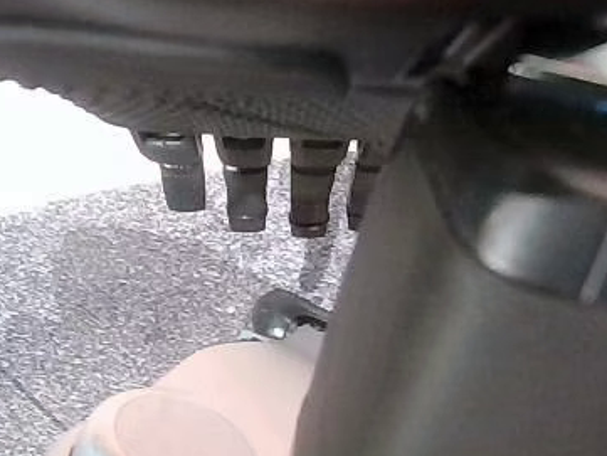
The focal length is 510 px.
- the spot at (47,118) depth (from camera) (centimetres): 52.2
- the spot at (464,295)-the spot at (157,339) closer to camera: spot at (464,295)
- the spot at (88,202) or the spot at (427,293) farther away: spot at (88,202)
- camera range to the spot at (424,108) (centimetres): 6.8
